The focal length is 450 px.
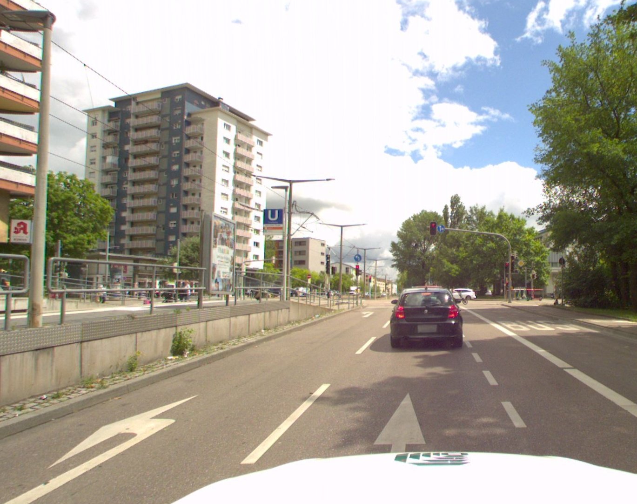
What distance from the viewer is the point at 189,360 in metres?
8.99

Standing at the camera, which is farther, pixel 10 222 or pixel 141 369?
pixel 10 222

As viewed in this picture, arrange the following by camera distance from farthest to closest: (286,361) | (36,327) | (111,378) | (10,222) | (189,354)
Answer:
(10,222), (189,354), (286,361), (111,378), (36,327)

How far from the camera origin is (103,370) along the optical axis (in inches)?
300

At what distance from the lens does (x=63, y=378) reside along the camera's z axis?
272 inches

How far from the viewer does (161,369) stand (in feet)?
26.9

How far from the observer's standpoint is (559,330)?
12825 millimetres

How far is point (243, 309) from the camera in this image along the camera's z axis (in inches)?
497

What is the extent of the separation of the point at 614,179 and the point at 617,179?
0.15 meters

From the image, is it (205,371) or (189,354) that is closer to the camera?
(205,371)

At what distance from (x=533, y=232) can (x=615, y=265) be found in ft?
124

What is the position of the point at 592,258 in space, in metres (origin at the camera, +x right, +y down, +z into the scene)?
(16.33, 0.29, 24.13)

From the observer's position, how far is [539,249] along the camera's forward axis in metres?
59.4

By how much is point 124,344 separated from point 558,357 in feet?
25.6

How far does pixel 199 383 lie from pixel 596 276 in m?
23.4

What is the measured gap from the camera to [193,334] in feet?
32.6

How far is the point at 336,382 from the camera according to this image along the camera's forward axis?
6981 millimetres

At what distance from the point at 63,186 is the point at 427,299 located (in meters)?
41.0

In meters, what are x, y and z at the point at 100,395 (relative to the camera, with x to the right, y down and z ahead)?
(-2.69, 1.85, 6.55)

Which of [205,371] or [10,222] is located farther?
[10,222]

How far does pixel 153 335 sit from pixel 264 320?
553cm

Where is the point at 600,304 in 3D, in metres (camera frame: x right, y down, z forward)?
(15.64, 2.80, 22.17)

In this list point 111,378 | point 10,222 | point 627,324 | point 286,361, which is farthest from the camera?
point 10,222
